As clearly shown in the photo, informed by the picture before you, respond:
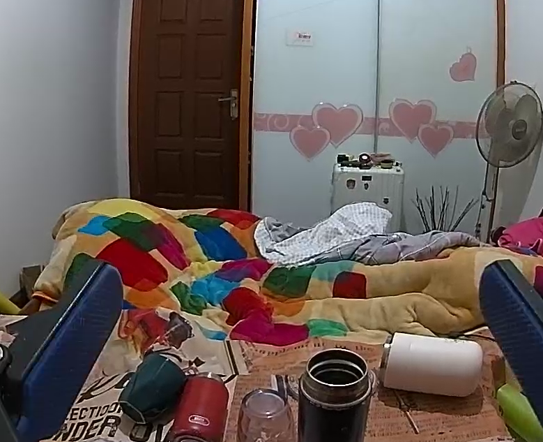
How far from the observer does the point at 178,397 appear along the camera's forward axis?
0.549 m

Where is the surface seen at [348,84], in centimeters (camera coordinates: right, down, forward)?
(43.7, -77.0, 233.2)

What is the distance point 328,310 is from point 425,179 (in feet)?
5.602

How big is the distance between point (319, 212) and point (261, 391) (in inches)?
81.70

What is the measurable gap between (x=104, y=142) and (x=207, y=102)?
31.66 inches

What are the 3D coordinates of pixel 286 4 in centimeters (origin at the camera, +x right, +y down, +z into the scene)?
(7.3, -122.0, 221.7)

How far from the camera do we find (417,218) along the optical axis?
97.42 inches

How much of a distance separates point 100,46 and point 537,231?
2762mm

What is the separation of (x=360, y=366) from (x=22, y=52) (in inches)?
79.54

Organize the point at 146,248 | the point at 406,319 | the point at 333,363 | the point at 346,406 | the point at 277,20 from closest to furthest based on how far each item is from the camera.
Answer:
the point at 346,406 → the point at 333,363 → the point at 406,319 → the point at 146,248 → the point at 277,20

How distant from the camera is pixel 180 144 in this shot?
309.2 cm

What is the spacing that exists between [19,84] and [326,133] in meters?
1.683

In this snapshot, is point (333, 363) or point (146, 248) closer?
point (333, 363)

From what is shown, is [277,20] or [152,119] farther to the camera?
[152,119]

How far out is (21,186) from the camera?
5.956ft

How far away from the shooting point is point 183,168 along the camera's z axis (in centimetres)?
314.0

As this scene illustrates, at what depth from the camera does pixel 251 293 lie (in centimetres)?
101.7

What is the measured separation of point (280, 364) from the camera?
2.563 feet

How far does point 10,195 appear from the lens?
5.661 feet

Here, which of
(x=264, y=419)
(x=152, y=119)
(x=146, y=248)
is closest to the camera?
(x=264, y=419)

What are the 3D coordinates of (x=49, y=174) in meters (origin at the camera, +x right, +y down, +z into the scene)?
(-1.201, -0.202, 2.094)

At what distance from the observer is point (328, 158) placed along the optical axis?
96.48 inches

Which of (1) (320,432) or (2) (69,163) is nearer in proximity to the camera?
(1) (320,432)
